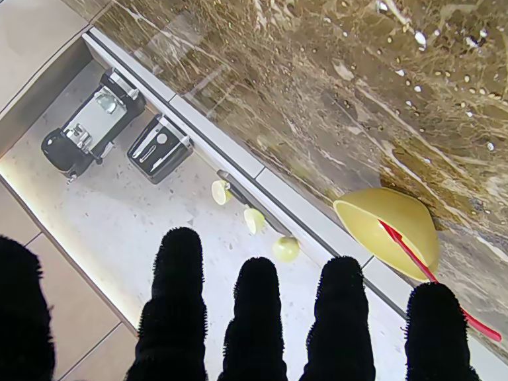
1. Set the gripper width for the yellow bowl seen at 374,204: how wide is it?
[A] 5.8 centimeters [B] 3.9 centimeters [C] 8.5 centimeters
[C]
